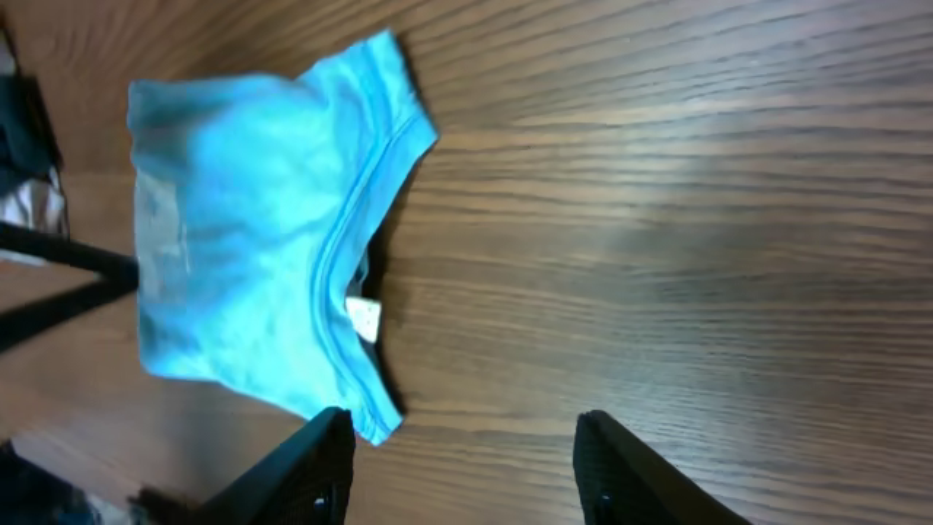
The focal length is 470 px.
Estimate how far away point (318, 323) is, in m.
0.283
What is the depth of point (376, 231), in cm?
29.6
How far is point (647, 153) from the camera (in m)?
0.210
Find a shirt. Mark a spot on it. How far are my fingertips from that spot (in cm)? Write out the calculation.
Where the fingertips would meet: pixel (461, 434), depth ≈ 9.5 cm
Shirt: pixel (250, 232), depth ≈ 29.0 cm
Forward = object depth - fingertip depth = 29.0 - 9.5 = 19.5 cm
Right of the fingertips ≈ -13.0 cm
Down from the fingertips ≈ -5.2 cm
Total distance = √(forward² + right² + down²) = √(19.5² + (-13.0)² + (-5.2)²) = 24.0 cm
